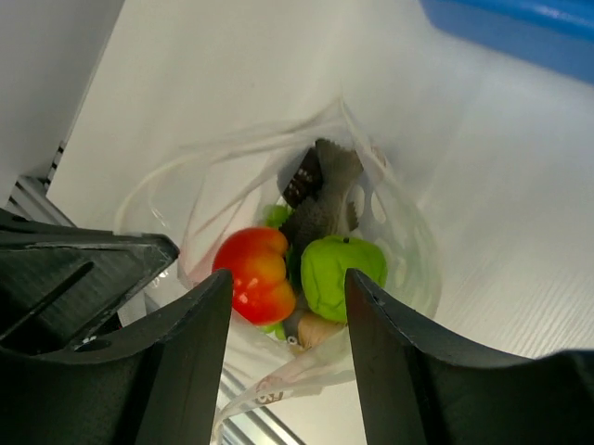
what depth is point x=372, y=47 at
Answer in cm.
Answer:
approximately 36.2 centimeters
Is point x=120, y=255 in excess of 40 centimeters from the lens?
Answer:
no
From where this photo was taken, how far away is point x=510, y=279? Answer in cm.
Answer:
approximately 30.7 centimeters
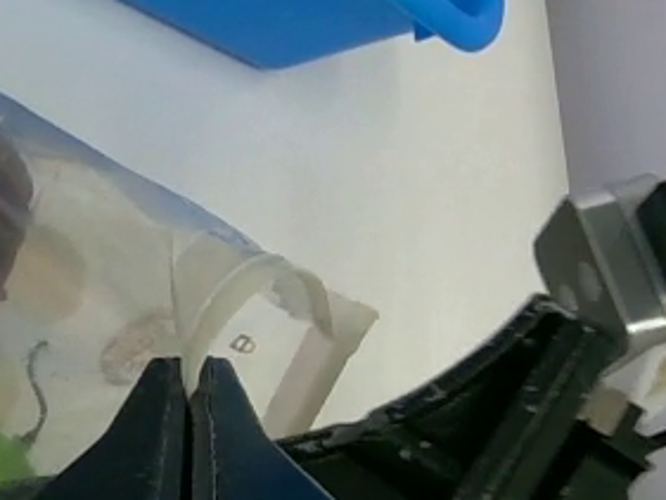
what depth is point x=591, y=430 at
Answer in cm.
Answer:
approximately 18.1 centimeters
Is point x=451, y=396 in excess of 8.5 centimeters from the lens?
Answer:
yes
From where this photo was taken, how far away is point x=546, y=479? Answer in cm.
Answer:
approximately 18.3 centimeters
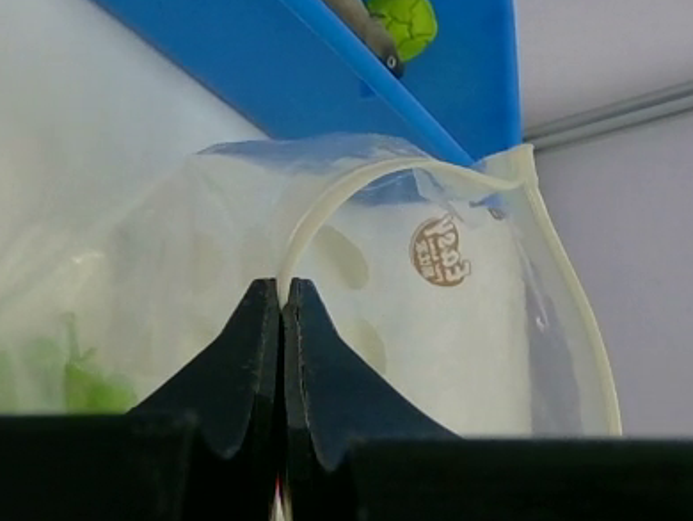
what depth is point x=164, y=134 at
Answer in cm.
Answer:
approximately 41.7 centimeters
Is point x=191, y=128 in excess of 20 centimeters from the lens?
Answer:
yes
From where this photo was taken, how far away is point x=553, y=171? Answer in cm.
Answer:
approximately 97.8 centimeters
